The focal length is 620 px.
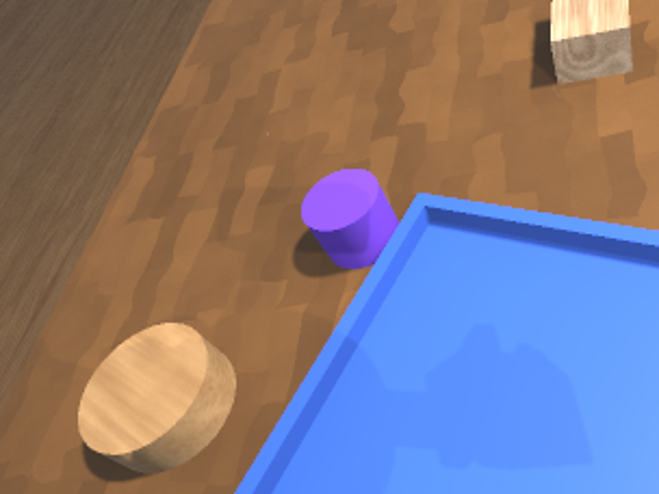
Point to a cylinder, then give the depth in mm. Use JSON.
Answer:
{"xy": [157, 399], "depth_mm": 284}

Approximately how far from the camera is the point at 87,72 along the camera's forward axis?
2314 mm

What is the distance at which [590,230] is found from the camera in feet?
0.813

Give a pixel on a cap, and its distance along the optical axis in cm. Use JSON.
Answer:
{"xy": [350, 217], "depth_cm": 29.3}

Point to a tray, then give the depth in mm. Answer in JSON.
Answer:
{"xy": [610, 482], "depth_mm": 193}

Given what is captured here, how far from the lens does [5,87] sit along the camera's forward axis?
251.5 centimetres

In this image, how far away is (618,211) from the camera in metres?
0.264

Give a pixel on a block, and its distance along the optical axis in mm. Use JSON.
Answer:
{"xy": [590, 24], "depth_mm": 312}

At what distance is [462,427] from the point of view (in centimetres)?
23.1

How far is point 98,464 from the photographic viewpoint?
307mm
